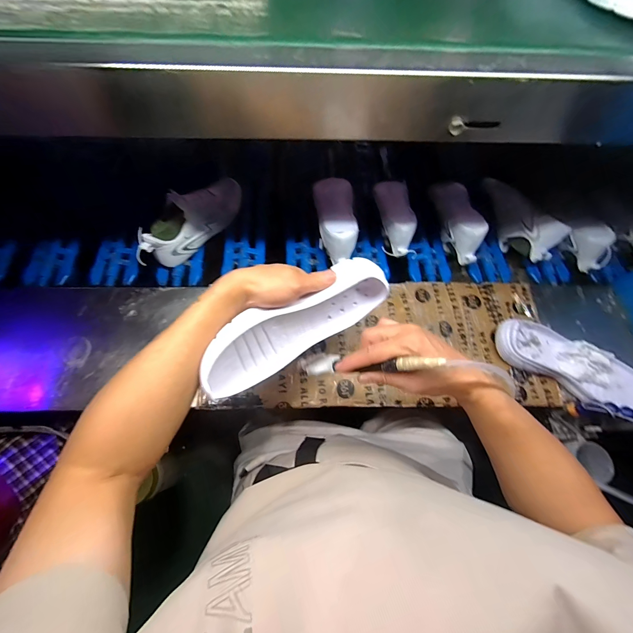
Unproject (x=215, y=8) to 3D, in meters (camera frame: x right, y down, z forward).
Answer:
(-0.113, -0.343, 0.335)

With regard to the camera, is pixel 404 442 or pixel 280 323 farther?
pixel 404 442

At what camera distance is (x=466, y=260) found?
68.9 centimetres

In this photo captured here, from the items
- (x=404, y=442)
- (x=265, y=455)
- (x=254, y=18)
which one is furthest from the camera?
(x=404, y=442)

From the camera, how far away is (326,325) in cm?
44.1

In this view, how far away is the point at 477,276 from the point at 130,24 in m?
0.732

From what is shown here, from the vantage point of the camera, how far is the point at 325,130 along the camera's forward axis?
1.785 ft

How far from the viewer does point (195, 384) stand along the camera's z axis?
0.335 m

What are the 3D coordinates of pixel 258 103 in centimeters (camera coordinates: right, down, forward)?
(-10.4, -38.1, 54.2)

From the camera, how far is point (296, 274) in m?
0.371

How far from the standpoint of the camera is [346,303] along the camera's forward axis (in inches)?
17.88

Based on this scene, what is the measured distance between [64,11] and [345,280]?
42.2 centimetres

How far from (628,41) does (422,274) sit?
0.428m

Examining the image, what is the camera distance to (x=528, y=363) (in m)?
0.579

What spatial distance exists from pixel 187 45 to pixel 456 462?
0.739 metres

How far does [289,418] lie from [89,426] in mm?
472

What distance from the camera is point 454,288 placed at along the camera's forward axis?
65.9cm

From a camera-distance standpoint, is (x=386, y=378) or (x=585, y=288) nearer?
(x=386, y=378)

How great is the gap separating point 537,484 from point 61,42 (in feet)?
2.183

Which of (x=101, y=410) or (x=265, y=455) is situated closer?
(x=101, y=410)

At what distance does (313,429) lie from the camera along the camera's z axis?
63.1 centimetres

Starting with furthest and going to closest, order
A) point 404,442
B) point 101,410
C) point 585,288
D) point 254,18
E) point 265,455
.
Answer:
point 585,288, point 404,442, point 265,455, point 254,18, point 101,410

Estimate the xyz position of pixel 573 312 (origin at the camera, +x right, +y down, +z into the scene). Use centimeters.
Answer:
(53.5, -0.9, 66.6)
